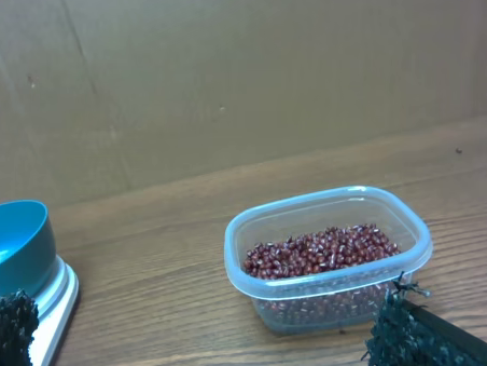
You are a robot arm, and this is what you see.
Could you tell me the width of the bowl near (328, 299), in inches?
It measures about 5.9 inches.
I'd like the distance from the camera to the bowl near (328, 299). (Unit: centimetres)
26.1 centimetres from the camera.
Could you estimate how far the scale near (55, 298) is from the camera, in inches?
14.3 inches.
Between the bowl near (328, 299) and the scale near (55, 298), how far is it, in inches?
About 10.7 inches, straight-line.
